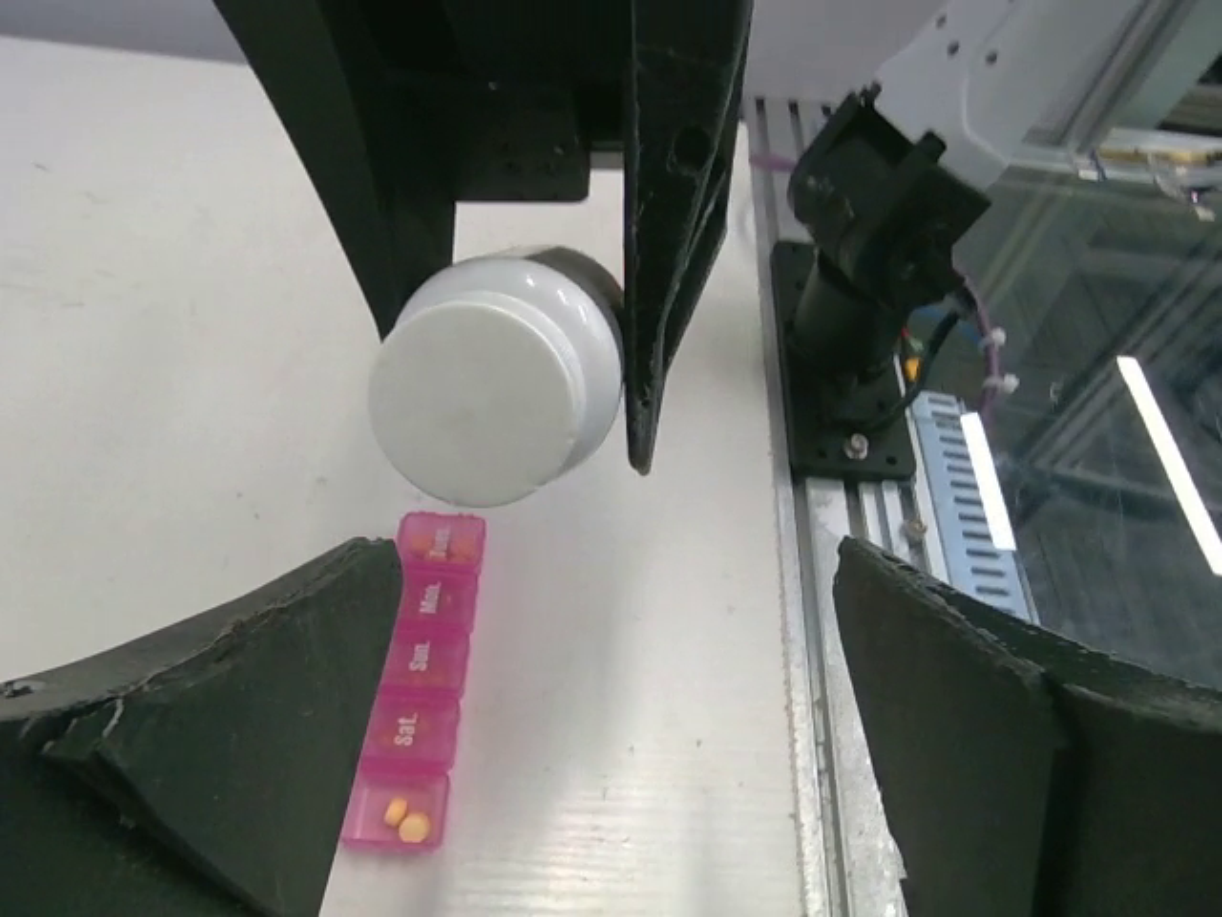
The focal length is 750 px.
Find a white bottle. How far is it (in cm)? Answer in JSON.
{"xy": [499, 371], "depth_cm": 13.3}
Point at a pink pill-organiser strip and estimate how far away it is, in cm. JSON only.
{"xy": [409, 746], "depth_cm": 28.7}
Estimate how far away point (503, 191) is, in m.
0.209
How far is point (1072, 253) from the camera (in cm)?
55.3
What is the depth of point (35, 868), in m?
0.062
